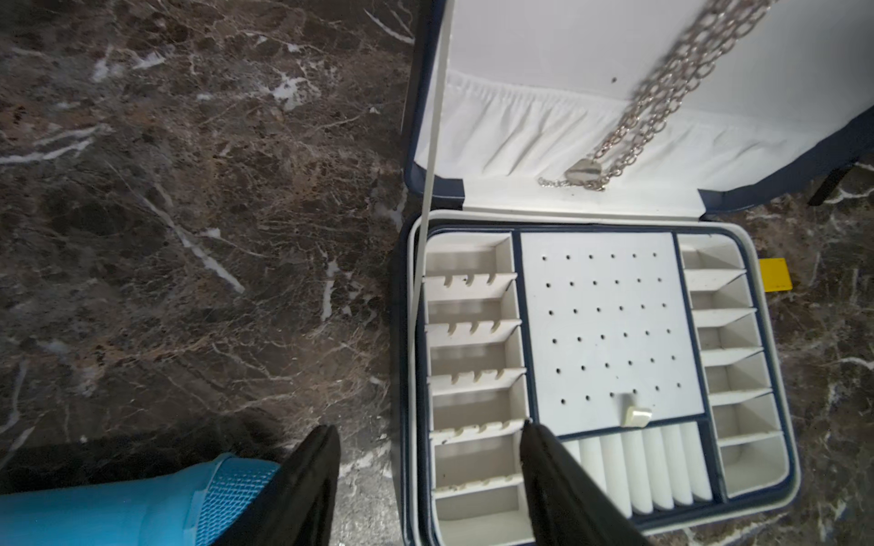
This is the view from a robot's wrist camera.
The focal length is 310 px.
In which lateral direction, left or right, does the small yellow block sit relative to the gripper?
right

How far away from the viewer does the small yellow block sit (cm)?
28.4 cm

